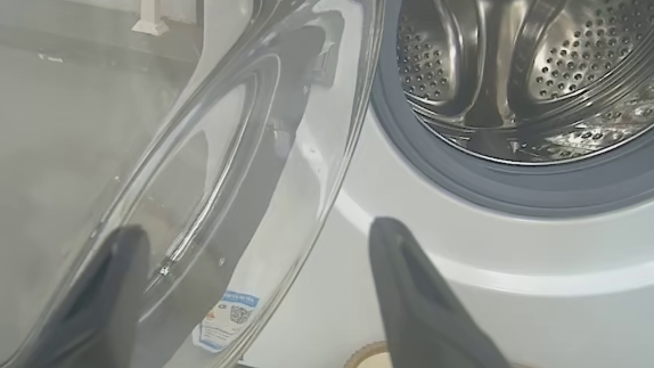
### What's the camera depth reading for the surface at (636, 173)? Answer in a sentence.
Along the camera's viewing axis, the surface at (636, 173) is 19.4 inches out.

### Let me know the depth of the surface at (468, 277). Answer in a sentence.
The z-distance from the camera to the surface at (468, 277) is 21.7 inches.

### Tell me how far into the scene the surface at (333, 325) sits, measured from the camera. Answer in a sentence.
The depth at the surface at (333, 325) is 23.7 inches.

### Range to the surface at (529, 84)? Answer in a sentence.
In camera coordinates, the surface at (529, 84) has a depth of 18.9 inches.

